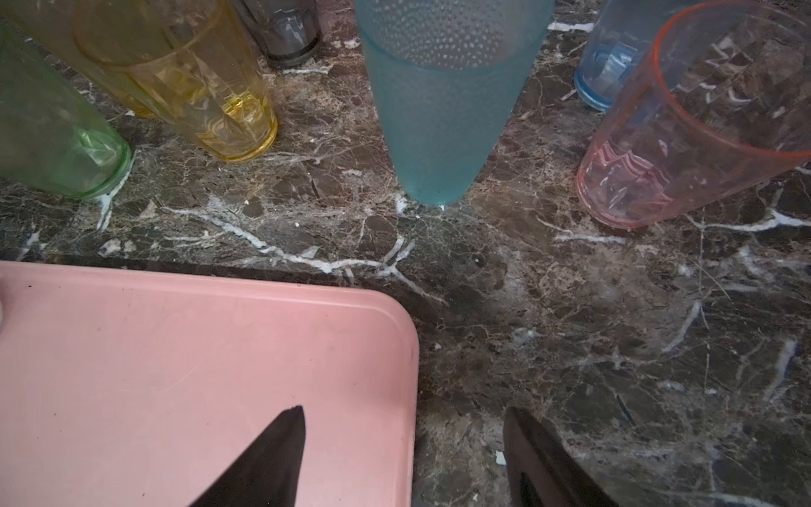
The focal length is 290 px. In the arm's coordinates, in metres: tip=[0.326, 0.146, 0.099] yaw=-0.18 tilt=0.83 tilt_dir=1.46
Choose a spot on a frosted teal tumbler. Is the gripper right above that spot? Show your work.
Frosted teal tumbler: at (477, 67)
Where the gripper would land: (409, 403)
Error right in the image ≈ 0.032 m
Error up in the image ≈ 0.111 m
Image right, in the arm's axes = (cos(yaw), sin(yaw)) = (cos(-0.18), sin(-0.18)) = (0.984, -0.179)
Image up, in the arm's axes = (-sin(yaw), cos(yaw)) = (0.179, 0.984)
Move = error right * image right + error up * image up = 0.032 * (0.984, -0.179) + 0.111 * (0.179, 0.984) = (0.051, 0.103) m
Target = tip + move = (0.326, 0.146) + (0.051, 0.103) = (0.377, 0.249) m
Distance to move = sqrt(0.051^2 + 0.103^2) = 0.115 m
Lined up (within 0.02 m)? 0.115 >= 0.02, so no
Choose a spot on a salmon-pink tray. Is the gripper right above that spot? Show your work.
Salmon-pink tray: at (153, 368)
Where the gripper would land: (409, 403)
Error right in the image ≈ -0.169 m
Error up in the image ≈ 0.019 m
Image right, in the arm's axes = (cos(yaw), sin(yaw)) = (cos(-0.18), sin(-0.18)) = (0.984, -0.179)
Image up, in the arm's axes = (-sin(yaw), cos(yaw)) = (0.179, 0.984)
Move = error right * image right + error up * image up = -0.169 * (0.984, -0.179) + 0.019 * (0.179, 0.984) = (-0.163, 0.049) m
Target = tip + move = (0.326, 0.146) + (-0.163, 0.049) = (0.163, 0.195) m
Distance to move = sqrt((-0.163)^2 + 0.049^2) = 0.170 m
Lined up (within 0.02 m)? 0.170 >= 0.02, so no
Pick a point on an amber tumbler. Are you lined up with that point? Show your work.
Amber tumbler: at (209, 76)
Where the gripper would land: (409, 403)
Error right in the image ≈ -0.111 m
Error up in the image ≈ 0.168 m
Image right, in the arm's axes = (cos(yaw), sin(yaw)) = (cos(-0.18), sin(-0.18)) = (0.984, -0.179)
Image up, in the arm's axes = (-sin(yaw), cos(yaw)) = (0.179, 0.984)
Move = error right * image right + error up * image up = -0.111 * (0.984, -0.179) + 0.168 * (0.179, 0.984) = (-0.079, 0.185) m
Target = tip + move = (0.326, 0.146) + (-0.079, 0.185) = (0.247, 0.331) m
Distance to move = sqrt((-0.079)^2 + 0.185^2) = 0.201 m
Lined up (within 0.02 m)? 0.201 >= 0.02, so no
